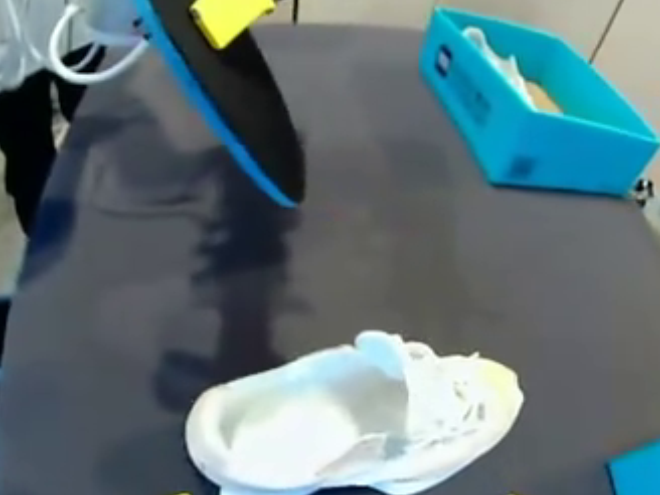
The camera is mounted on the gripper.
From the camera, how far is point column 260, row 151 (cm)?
16.2 cm

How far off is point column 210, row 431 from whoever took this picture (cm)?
24.2 cm

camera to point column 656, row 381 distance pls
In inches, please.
16.3 in

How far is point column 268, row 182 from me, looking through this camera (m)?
0.166 m

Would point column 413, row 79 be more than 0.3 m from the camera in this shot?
yes

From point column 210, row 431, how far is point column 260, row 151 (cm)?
17.9 cm

